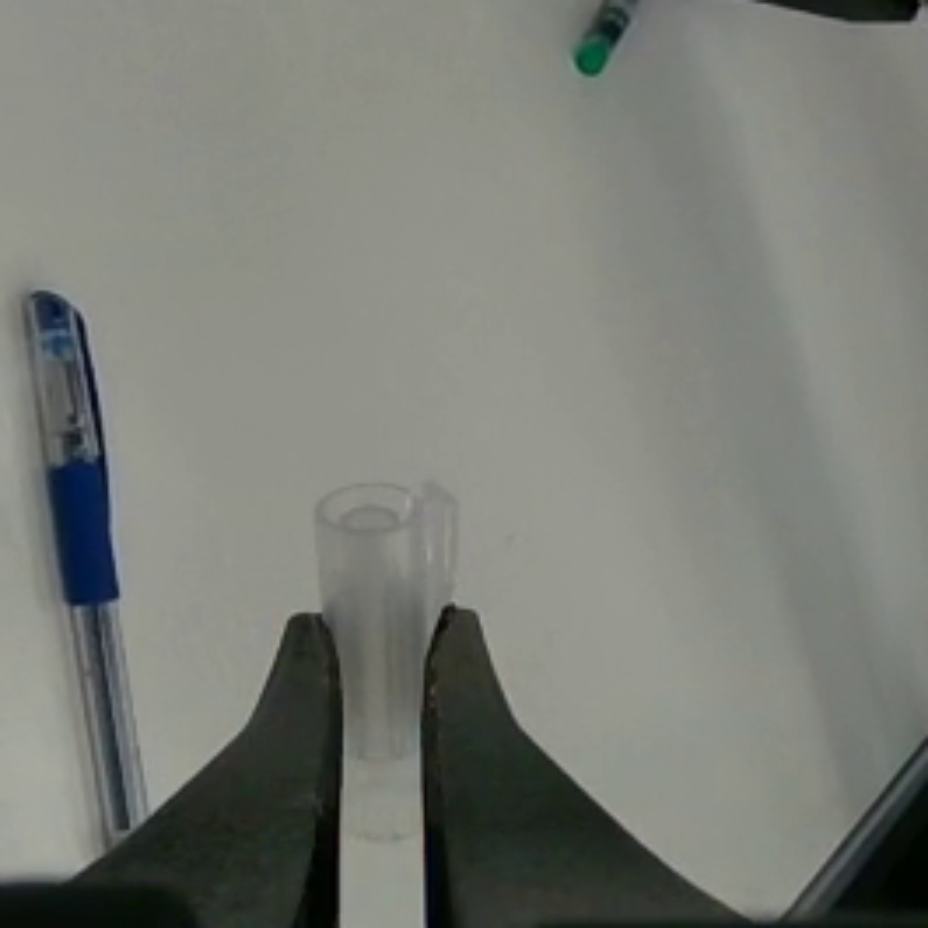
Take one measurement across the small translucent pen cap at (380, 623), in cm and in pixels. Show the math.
Physical span ≈ 1.1 cm
Endpoints: (327, 623), (435, 623)
Apparent span = 435 - 327 = 108 px
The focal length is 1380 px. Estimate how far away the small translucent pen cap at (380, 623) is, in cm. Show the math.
Depth = focal length * physical span / apparent span = 1380 * 1.1 / 108 = 14.1 cm
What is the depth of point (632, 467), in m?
0.440
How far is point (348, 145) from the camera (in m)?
0.365
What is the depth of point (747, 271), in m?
0.511
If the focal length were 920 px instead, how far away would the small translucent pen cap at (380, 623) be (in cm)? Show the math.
Depth = focal length * physical span / apparent span = 920 * 1.1 / 108 = 9.4 cm
